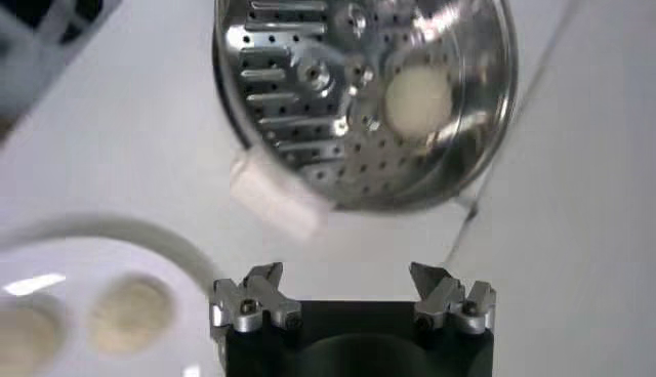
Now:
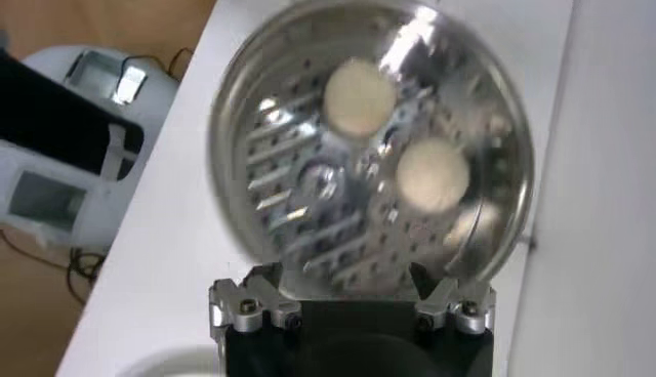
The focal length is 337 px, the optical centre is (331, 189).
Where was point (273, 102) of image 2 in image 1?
out of view
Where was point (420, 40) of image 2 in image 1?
out of view
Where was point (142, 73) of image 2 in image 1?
out of view
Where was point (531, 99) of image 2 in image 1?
hidden
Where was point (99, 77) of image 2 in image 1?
out of view
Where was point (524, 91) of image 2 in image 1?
hidden
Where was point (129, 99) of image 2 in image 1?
out of view
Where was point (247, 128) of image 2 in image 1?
out of view
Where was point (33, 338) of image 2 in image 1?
out of view
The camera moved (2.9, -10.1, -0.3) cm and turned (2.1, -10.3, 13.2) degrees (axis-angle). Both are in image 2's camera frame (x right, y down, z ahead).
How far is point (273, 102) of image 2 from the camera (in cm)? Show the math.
In image 1: out of view, so can't triangulate
Estimated depth ≈ 35.8 cm
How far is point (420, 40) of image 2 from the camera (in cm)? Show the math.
In image 1: out of view, so can't triangulate
Estimated depth ≈ 35.6 cm
